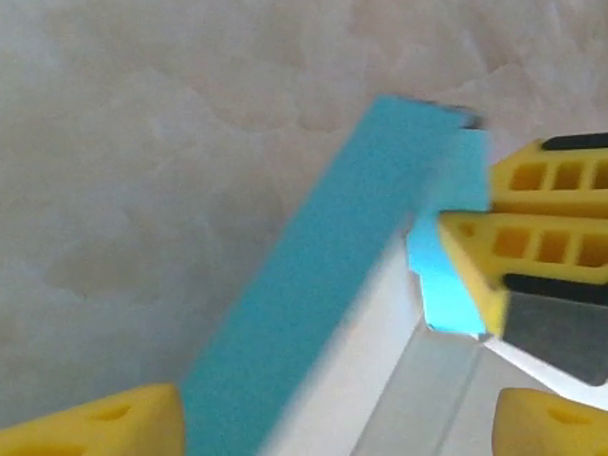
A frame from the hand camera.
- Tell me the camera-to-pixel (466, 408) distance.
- approx. 0.267 meters
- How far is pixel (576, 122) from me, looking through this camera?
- approx. 0.326 meters
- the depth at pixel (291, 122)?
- approx. 0.214 meters
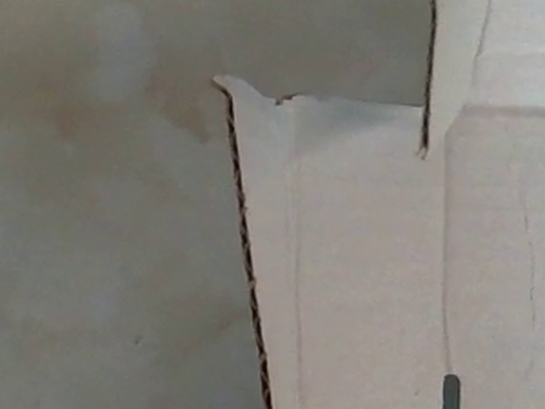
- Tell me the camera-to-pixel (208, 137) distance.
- approx. 0.172 meters
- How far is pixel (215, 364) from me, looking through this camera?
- approx. 0.154 meters
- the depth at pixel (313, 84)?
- approx. 0.180 meters
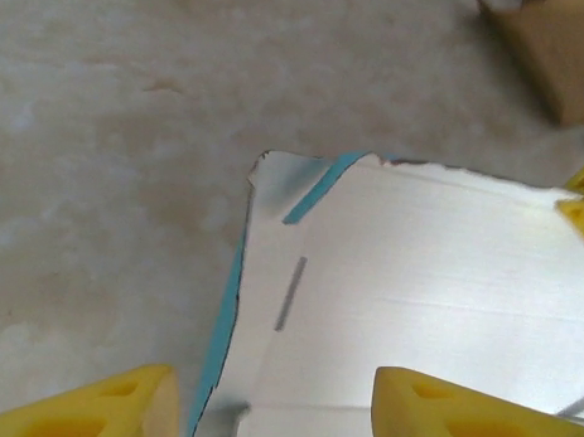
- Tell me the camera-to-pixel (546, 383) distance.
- approx. 0.282 meters
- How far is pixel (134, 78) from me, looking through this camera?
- approx. 0.345 meters
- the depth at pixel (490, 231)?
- approx. 0.219 meters
